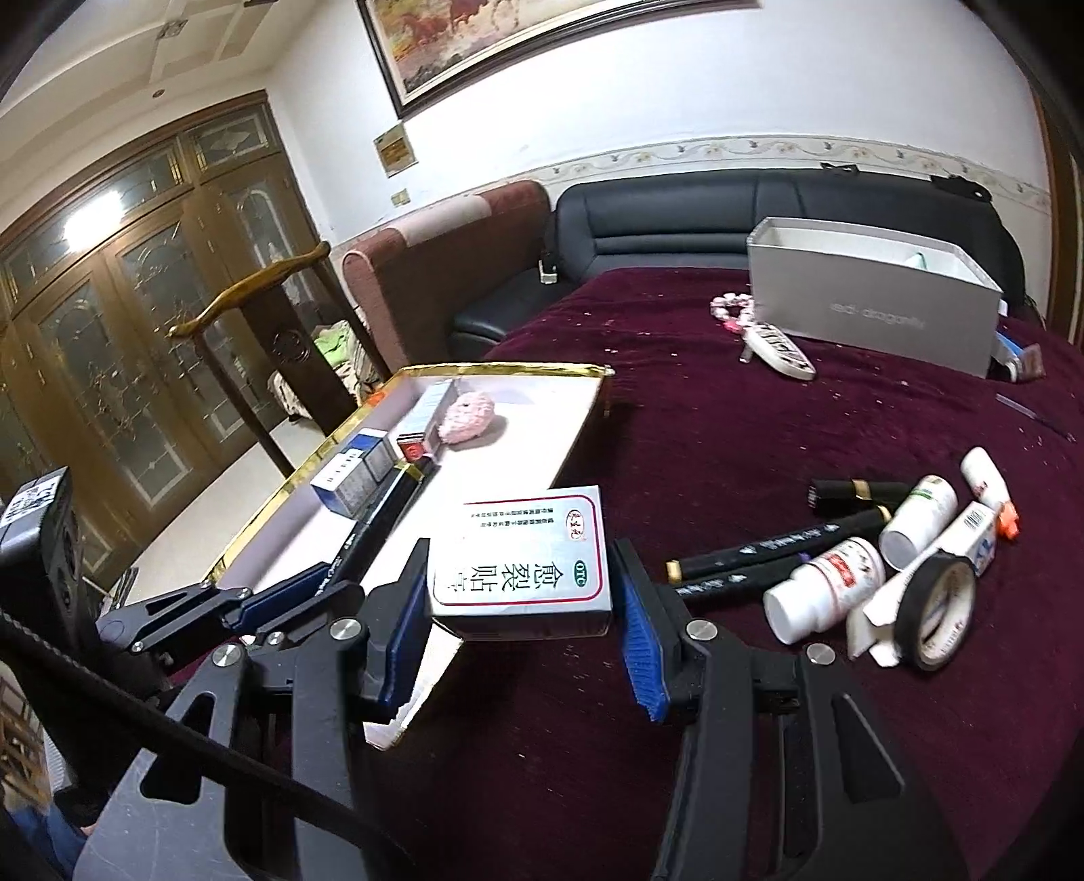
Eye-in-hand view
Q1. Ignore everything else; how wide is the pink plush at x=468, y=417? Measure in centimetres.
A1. 5.4 cm

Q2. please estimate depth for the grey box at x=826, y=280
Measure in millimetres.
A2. 297 mm

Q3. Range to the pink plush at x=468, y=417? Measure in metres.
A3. 0.352 m

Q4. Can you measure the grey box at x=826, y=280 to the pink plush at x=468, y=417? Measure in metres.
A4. 0.367 m

